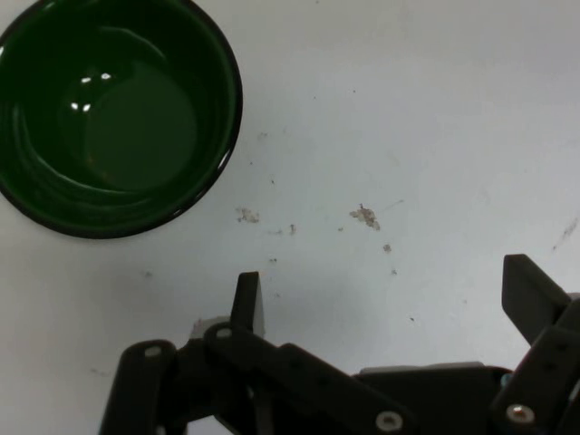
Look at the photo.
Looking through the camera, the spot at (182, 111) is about 36.3cm away.
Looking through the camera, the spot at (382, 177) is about 36.6cm away.
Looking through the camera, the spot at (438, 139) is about 36.8cm away.
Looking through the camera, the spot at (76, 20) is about 33.5cm away.
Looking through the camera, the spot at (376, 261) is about 36.0cm away.
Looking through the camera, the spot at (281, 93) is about 37.4cm away.
